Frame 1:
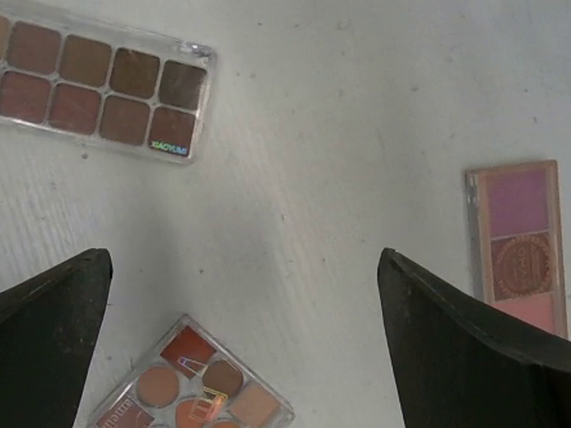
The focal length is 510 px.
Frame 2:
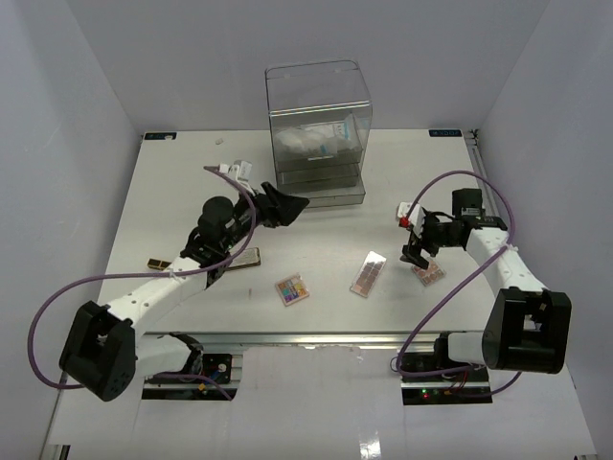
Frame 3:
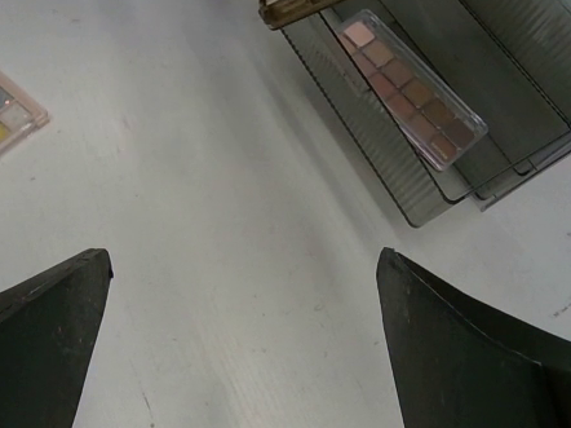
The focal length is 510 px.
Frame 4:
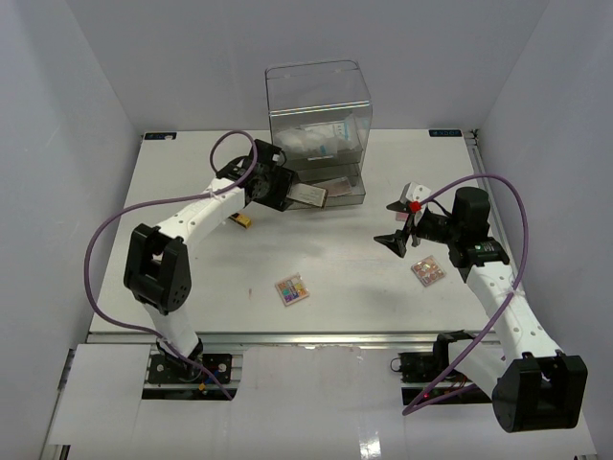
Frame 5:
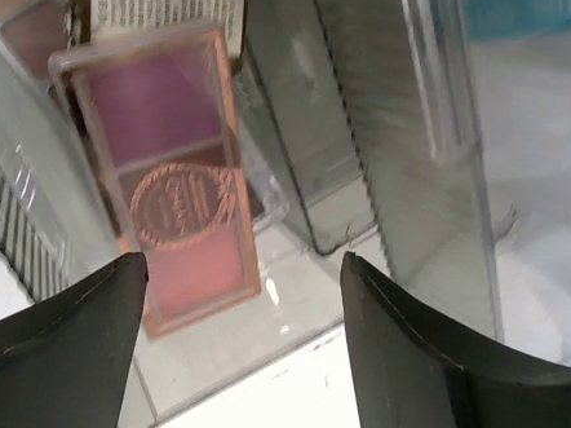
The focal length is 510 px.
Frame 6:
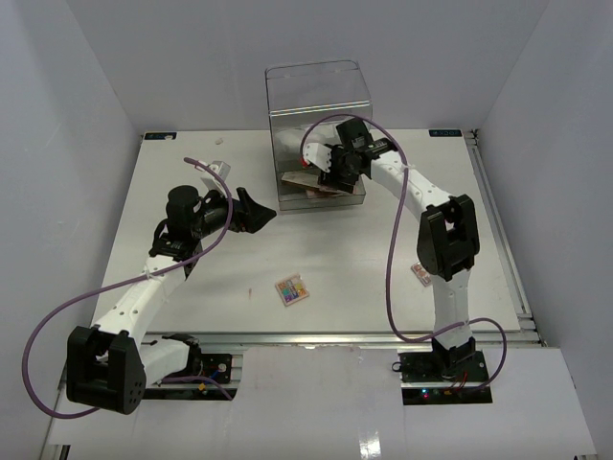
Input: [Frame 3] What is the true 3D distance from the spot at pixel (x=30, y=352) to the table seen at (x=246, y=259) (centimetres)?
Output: About 26.0 centimetres, straight-line.
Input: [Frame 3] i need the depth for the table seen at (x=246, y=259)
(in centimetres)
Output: 35.9 centimetres from the camera.
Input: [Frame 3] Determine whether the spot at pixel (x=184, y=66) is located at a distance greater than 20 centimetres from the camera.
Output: yes
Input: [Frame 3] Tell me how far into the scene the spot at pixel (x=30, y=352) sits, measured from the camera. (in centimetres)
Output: Roughly 9.9 centimetres from the viewpoint.
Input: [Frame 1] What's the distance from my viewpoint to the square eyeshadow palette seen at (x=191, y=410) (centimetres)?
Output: 23.4 centimetres from the camera.
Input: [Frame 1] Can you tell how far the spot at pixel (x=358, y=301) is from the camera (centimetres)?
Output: It's about 25.1 centimetres away.
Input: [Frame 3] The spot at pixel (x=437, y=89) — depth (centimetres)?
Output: The spot at pixel (x=437, y=89) sits about 37.5 centimetres away.
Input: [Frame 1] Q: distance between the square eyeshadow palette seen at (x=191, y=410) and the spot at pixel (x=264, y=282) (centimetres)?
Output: roughly 6.8 centimetres
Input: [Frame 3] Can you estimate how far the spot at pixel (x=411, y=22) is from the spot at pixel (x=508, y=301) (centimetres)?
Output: It's about 22.8 centimetres.
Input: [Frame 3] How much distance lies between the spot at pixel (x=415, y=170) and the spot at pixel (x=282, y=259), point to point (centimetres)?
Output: About 11.4 centimetres apart.
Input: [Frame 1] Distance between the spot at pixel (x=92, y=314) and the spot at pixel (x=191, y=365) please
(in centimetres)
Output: I get 10.5 centimetres.
